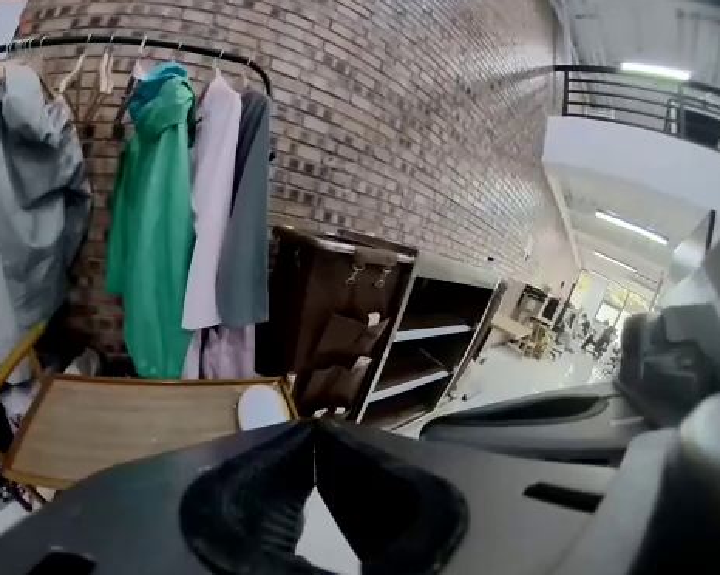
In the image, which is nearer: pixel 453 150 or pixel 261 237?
pixel 261 237

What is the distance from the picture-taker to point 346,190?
104.6 centimetres

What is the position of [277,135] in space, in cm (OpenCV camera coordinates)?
(-29.0, -58.9, 77.8)

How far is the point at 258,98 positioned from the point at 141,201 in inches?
12.54

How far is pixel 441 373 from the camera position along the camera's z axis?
4.174 ft

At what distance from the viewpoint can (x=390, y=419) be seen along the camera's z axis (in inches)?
47.20

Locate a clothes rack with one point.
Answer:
(130, 40)

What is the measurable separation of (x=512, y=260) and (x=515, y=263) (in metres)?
0.16

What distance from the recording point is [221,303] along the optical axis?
45.2 centimetres

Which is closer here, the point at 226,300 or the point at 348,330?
the point at 226,300

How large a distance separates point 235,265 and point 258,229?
0.09m

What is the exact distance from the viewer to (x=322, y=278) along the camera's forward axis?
58.7cm

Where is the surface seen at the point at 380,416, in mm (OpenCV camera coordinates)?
(136, 711, 1193)

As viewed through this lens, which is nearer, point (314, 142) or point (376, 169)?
point (314, 142)

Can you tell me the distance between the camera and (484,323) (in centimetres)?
136.7

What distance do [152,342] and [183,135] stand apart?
17.53 inches

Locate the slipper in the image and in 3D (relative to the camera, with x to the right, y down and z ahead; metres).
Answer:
[264,405], at (-0.211, 0.271, 0.459)

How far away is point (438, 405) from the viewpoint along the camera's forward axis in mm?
1386

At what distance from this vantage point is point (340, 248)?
1.801 feet
